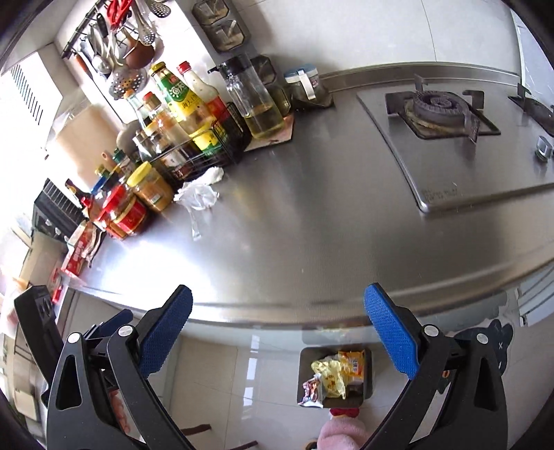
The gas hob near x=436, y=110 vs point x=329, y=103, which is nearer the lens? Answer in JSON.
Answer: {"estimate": "gas hob near x=436, y=110"}
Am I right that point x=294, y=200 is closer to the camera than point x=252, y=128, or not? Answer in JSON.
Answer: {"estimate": true}
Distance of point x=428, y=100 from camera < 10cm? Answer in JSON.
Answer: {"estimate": false}
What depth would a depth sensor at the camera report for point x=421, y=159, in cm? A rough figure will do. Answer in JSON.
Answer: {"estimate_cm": 23}
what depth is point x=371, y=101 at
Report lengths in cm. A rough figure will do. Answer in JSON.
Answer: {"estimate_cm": 37}
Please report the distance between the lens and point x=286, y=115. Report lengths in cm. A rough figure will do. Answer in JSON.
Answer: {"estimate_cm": 50}
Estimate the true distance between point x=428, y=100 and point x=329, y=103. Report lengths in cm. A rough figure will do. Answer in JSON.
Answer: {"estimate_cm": 23}
